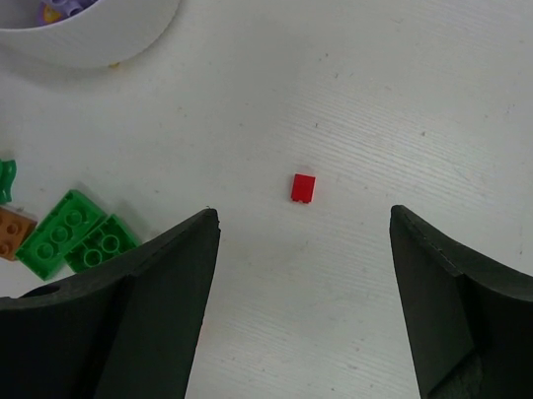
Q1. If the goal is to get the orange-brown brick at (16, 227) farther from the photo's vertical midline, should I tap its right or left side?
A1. right

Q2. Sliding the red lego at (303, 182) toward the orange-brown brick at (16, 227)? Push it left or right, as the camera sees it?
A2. left

